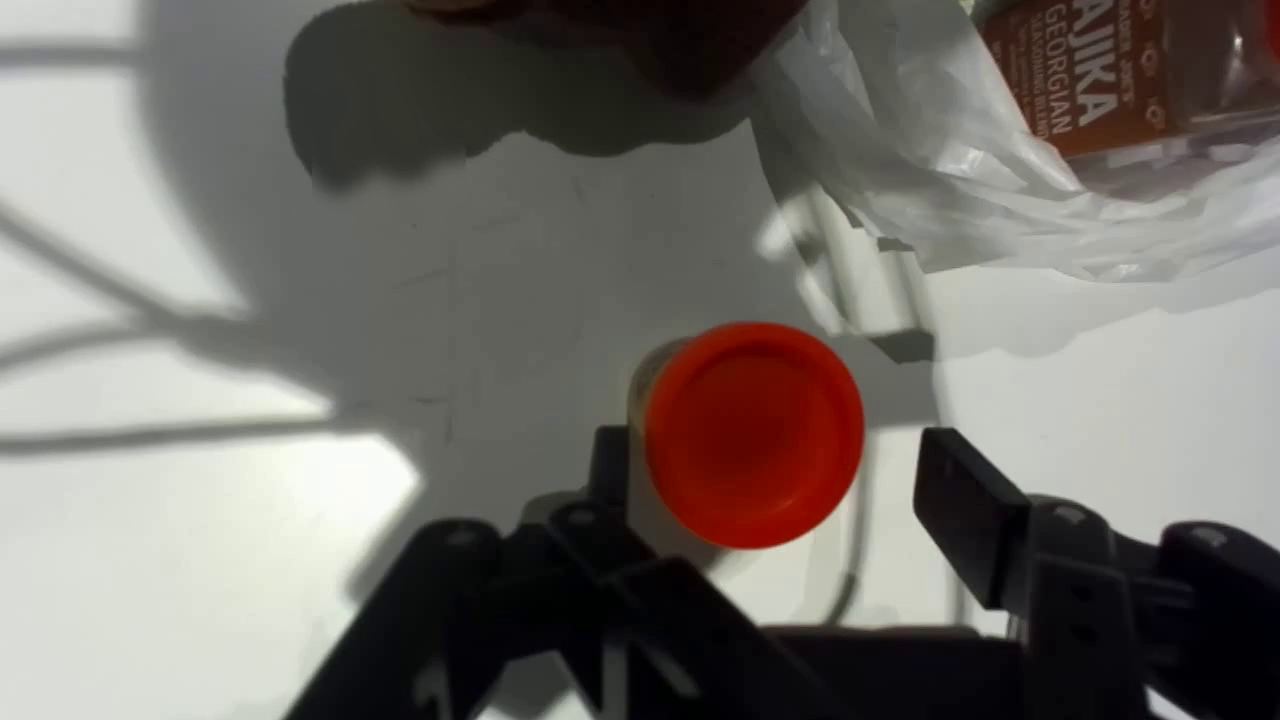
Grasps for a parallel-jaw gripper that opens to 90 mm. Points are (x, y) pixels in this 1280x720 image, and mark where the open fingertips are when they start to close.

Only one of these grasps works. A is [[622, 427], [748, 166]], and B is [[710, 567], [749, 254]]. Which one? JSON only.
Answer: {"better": "B", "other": "finger_hits_object"}

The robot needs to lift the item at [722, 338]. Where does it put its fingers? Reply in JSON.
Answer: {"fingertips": [[648, 537], [786, 288]]}

